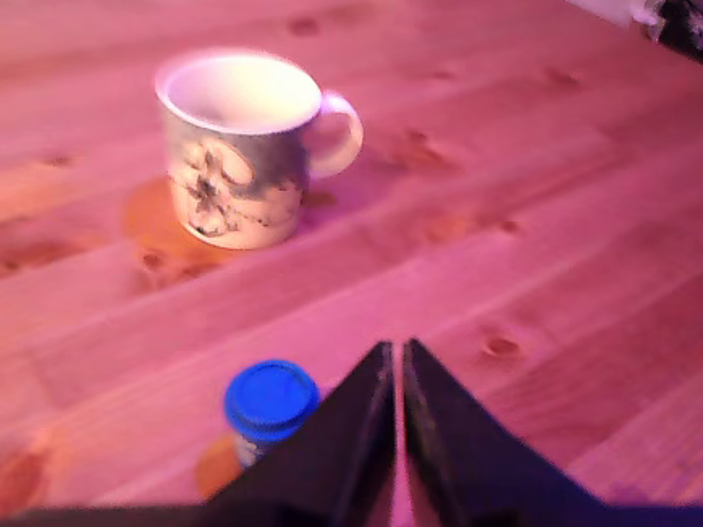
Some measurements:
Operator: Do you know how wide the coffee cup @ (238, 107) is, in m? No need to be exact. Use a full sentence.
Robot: The physical width of the coffee cup @ (238, 107) comes out to 0.11m.
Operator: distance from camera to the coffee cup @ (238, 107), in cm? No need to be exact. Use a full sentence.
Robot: The estimated depth of the coffee cup @ (238, 107) from the camera is 43cm.
